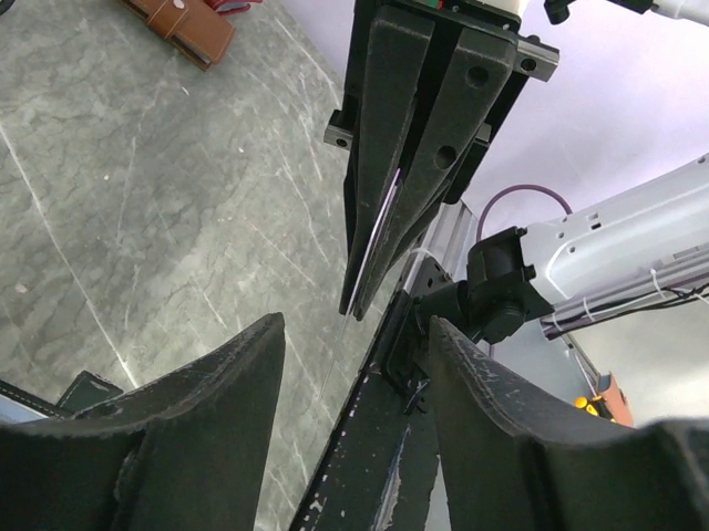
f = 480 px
straight-line distance the surface at (591, 379) to the surface at (538, 174)	40.3 cm.
camera depth of the surface at (389, 372)	44.8 cm.
farthest of the surface at (460, 94) and the surface at (112, 417)	The surface at (460, 94).
far object the surface at (591, 379) vs the surface at (185, 413)	The surface at (591, 379).
camera range to the surface at (538, 174)	68.7 cm.
